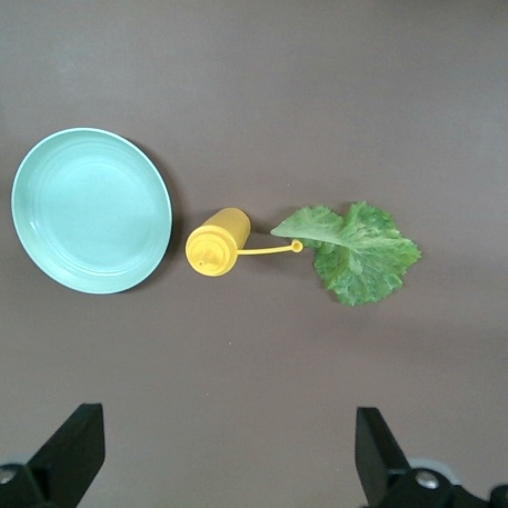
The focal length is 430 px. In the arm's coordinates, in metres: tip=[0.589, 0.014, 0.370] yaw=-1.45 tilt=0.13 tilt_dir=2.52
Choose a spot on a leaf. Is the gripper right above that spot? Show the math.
Leaf: at (364, 258)
Going straight down, the gripper lands at: (277, 243)
Error right in the picture ≈ 0.101 m
Error up in the picture ≈ -0.014 m
Picture right, in the arm's axes = (cos(yaw), sin(yaw)) = (cos(-1.45), sin(-1.45)) = (0.121, -0.993)
Picture up, in the arm's axes = (-sin(yaw), cos(yaw)) = (0.993, 0.121)
Move = error right × picture right + error up × picture up = 0.101 × (0.121, -0.993) + (-0.014) × (0.993, 0.121) = (-0.002, -0.102) m
New position = tip + move = (0.589, 0.014) + (-0.002, -0.102) = (0.587, -0.088) m
Distance to move = √((-0.002)² + (-0.102)²) = 0.102 m
Lined up (within 0.02 m)? 0.102 ≥ 0.02, so no
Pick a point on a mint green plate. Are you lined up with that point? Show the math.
Mint green plate: at (92, 213)
Going straight down, the gripper lands at: (277, 243)
Error right in the picture ≈ -0.229 m
Error up in the picture ≈ 0.037 m
Picture right, in the arm's axes = (cos(yaw), sin(yaw)) = (cos(-1.45), sin(-1.45)) = (0.121, -0.993)
Picture up, in the arm's axes = (-sin(yaw), cos(yaw)) = (0.993, 0.121)
Move = error right × picture right + error up × picture up = -0.229 × (0.121, -0.993) + 0.037 × (0.993, 0.121) = (0.009, 0.232) m
New position = tip + move = (0.589, 0.014) + (0.009, 0.232) = (0.598, 0.246) m
Distance to move = √(0.009² + 0.232²) = 0.232 m
Lined up (within 0.02 m)? 0.232 ≥ 0.02, so no
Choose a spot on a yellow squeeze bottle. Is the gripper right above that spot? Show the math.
Yellow squeeze bottle: at (216, 243)
Going straight down, the gripper lands at: (277, 243)
Error right in the picture ≈ -0.047 m
Error up in the picture ≈ 0.026 m
Picture right, in the arm's axes = (cos(yaw), sin(yaw)) = (cos(-1.45), sin(-1.45)) = (0.121, -0.993)
Picture up, in the arm's axes = (-sin(yaw), cos(yaw)) = (0.993, 0.121)
Move = error right × picture right + error up × picture up = -0.047 × (0.121, -0.993) + 0.026 × (0.993, 0.121) = (0.020, 0.050) m
New position = tip + move = (0.589, 0.014) + (0.020, 0.050) = (0.609, 0.064) m
Distance to move = √(0.020² + 0.050²) = 0.054 m
Lined up (within 0.02 m)? 0.054 ≥ 0.02, so no
